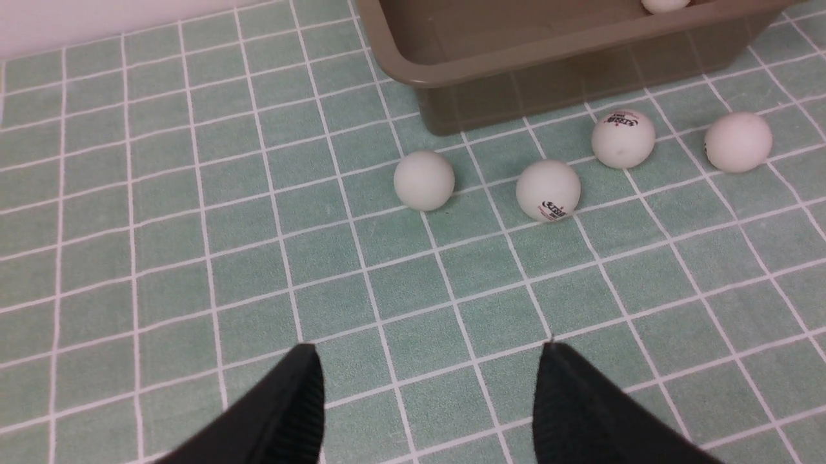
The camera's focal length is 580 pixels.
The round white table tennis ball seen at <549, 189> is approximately 39 mm in width.
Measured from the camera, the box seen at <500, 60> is 339 mm away.
